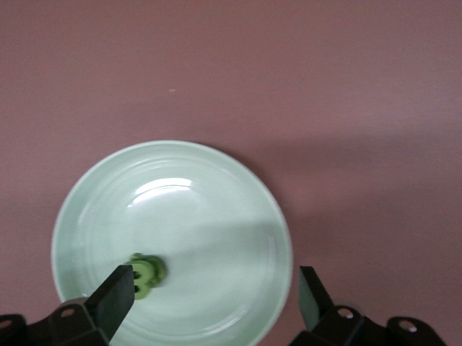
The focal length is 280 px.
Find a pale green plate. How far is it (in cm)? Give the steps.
Location: (94, 209)
Endpoints: (52, 243), (290, 243)
Span in pixels = 290 - 52 = 238 px
True span ~ 19.7 cm
Distance from the camera = focal length * true span / span in pixels = 280 * 19.7 / 238 = 23.2 cm
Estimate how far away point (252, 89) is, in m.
0.245
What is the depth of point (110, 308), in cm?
12.2
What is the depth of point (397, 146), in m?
0.244
